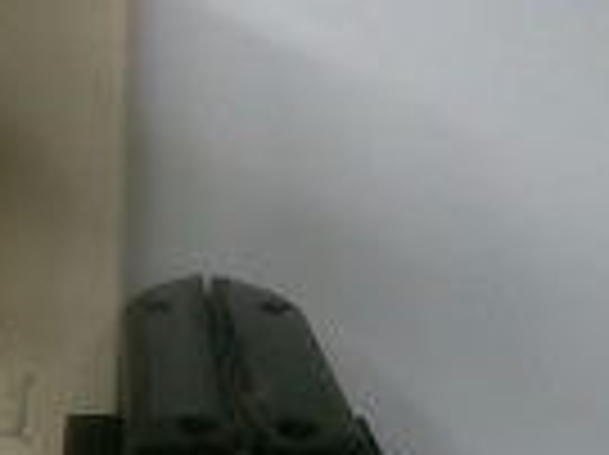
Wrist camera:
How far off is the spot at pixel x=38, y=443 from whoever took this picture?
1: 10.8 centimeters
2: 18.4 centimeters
1: 10.8 centimeters
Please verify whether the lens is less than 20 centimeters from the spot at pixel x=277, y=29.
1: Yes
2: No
1: Yes
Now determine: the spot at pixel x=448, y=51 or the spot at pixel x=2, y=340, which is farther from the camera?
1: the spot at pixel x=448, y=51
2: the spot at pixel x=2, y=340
1: the spot at pixel x=448, y=51
